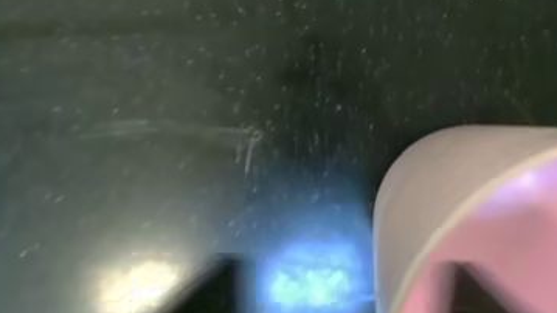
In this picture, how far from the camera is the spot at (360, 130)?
15.6 centimeters

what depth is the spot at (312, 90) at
15.4 centimeters

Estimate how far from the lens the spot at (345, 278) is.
16.4 centimeters

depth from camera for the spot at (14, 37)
14.9 centimeters

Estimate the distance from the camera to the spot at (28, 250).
15.9 centimeters

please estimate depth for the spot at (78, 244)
15.9 centimeters

